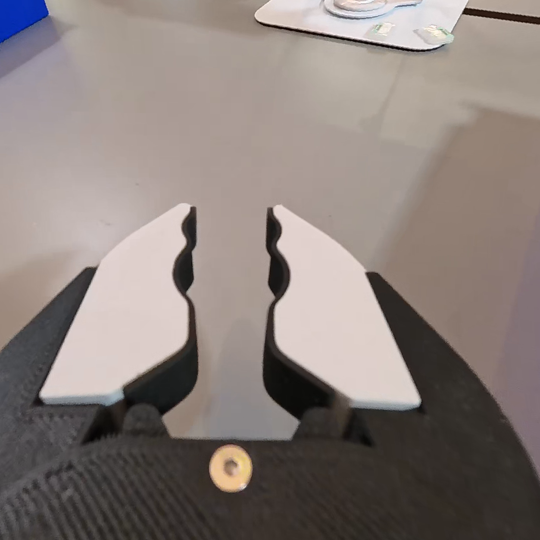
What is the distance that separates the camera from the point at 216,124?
0.972 ft

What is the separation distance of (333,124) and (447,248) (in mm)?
141

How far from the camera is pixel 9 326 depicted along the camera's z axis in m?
0.20

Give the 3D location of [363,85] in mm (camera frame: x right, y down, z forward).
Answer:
(88, -180, 324)

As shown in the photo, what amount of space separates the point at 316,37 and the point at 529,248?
0.31m

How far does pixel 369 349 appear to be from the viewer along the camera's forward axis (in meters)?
0.08

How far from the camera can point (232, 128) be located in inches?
11.52

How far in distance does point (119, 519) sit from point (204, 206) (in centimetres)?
21.6

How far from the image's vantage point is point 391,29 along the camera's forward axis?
0.37m

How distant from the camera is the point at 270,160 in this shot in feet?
0.89

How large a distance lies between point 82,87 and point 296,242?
14.18 inches

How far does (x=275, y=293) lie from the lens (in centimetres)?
11.2

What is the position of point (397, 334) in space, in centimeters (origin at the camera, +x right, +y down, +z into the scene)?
(2.8, 1.3, 8.3)

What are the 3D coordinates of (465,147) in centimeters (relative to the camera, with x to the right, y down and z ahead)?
(14.9, -9.9, 27.6)

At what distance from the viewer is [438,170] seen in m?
0.26

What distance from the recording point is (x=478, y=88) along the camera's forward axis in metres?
0.32

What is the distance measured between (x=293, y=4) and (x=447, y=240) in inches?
15.17
